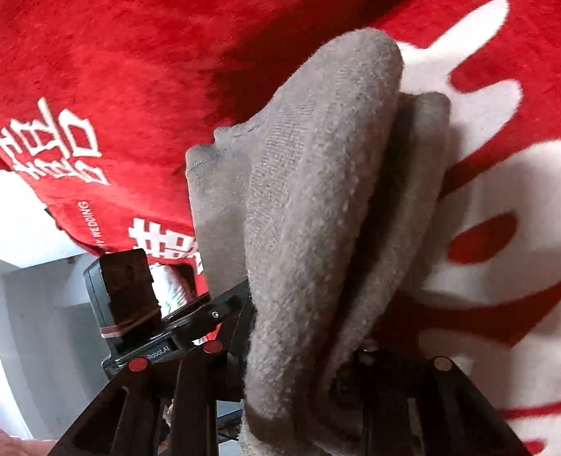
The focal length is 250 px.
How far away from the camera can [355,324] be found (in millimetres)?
84

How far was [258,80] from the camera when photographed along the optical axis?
0.679 feet

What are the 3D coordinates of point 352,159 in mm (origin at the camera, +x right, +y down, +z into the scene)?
(21, -21, 71)

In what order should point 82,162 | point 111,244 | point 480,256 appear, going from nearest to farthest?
point 480,256 < point 82,162 < point 111,244

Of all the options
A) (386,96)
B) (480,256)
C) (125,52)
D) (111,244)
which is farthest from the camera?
(111,244)

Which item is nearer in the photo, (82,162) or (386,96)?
(386,96)

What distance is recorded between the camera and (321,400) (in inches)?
3.20

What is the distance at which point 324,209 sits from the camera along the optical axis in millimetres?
73

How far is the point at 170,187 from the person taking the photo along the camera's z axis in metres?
0.385

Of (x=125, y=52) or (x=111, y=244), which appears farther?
(x=111, y=244)

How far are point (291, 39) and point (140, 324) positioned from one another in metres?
0.252

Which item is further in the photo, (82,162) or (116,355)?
(82,162)

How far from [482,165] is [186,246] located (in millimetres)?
831

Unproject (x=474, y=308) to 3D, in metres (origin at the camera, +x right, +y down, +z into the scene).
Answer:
(0.102, 0.042, 0.099)

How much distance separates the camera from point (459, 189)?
0.351 feet

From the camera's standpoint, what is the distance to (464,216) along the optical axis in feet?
0.346

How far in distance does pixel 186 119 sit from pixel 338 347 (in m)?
0.254

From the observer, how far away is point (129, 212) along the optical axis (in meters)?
0.580

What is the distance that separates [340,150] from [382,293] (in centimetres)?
5.2

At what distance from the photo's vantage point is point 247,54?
0.167m

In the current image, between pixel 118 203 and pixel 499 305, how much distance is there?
2.139ft

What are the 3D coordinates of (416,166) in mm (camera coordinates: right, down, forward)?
(49, -23, 80)

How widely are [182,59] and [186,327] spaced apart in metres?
0.204
